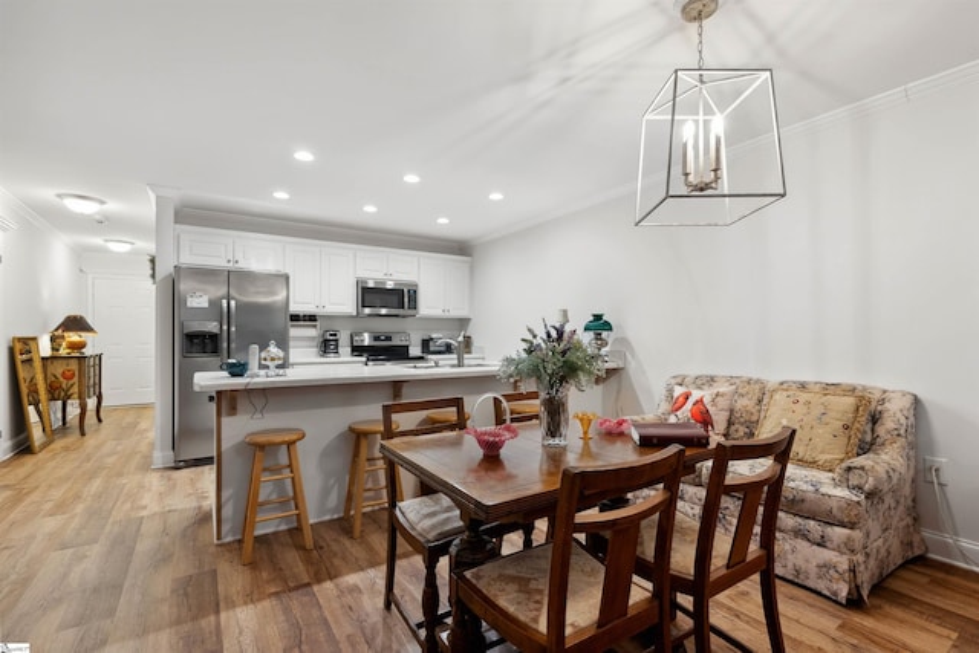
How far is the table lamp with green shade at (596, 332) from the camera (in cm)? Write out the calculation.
Edges: (586, 321), (606, 350)
Real size: about 30.9 cm
Size in the image = sqrt((606 - 586)^2 + (350 - 321)^2) = 35 px
Focal length: about 460 px
Depth = focal length * real size / size in the image = 460 * 30.9 / 35 = 406.1 cm
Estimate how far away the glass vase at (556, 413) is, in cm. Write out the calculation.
Edges: (555, 388), (556, 446)
Real size: about 23.4 cm
Size in the image = sqrt((556 - 555)^2 + (446 - 388)^2) = 58 px
Depth = focal length * real size / size in the image = 460 * 23.4 / 58 = 185.6 cm
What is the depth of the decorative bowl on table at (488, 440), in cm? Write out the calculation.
Edges: (467, 435), (517, 429)
Real size: about 18.8 cm
Size in the image = sqrt((517 - 467)^2 + (435 - 429)^2) = 50 px
Depth = focal length * real size / size in the image = 460 * 18.8 / 50 = 173.0 cm
